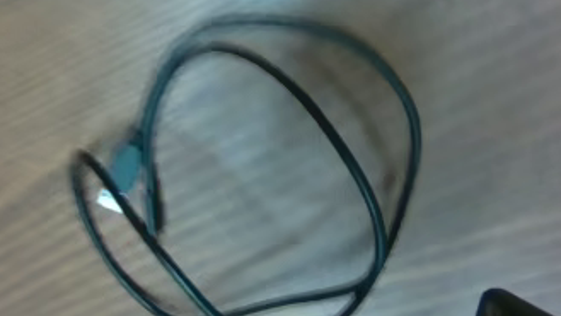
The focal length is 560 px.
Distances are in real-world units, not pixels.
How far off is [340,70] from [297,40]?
26mm

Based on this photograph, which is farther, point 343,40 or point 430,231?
point 430,231

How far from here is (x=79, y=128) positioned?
0.954 ft

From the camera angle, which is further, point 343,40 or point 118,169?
point 118,169

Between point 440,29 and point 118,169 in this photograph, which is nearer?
point 440,29

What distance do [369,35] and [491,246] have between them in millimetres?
122

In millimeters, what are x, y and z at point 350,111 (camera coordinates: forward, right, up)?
(279, 34, 23)

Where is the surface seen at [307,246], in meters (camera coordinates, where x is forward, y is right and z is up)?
(0.300, 0.013, -0.046)

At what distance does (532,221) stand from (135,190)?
0.201m

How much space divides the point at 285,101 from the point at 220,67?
0.037m

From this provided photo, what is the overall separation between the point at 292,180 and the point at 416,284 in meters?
0.084

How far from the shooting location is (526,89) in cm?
27.2

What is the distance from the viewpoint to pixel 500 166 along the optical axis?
0.283 metres

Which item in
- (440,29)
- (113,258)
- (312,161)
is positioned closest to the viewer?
(440,29)

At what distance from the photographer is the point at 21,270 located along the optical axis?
1.040 feet

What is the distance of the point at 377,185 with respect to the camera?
28.9 cm

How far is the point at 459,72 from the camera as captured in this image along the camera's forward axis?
0.890ft

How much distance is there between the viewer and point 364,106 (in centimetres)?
27.8

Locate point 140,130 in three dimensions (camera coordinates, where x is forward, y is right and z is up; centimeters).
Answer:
(28.9, -7.5, 1.5)

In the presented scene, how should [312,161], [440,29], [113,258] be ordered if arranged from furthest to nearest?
[113,258], [312,161], [440,29]

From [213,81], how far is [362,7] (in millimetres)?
81

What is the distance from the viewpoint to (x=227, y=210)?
0.977ft

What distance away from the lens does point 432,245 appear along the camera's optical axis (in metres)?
0.296
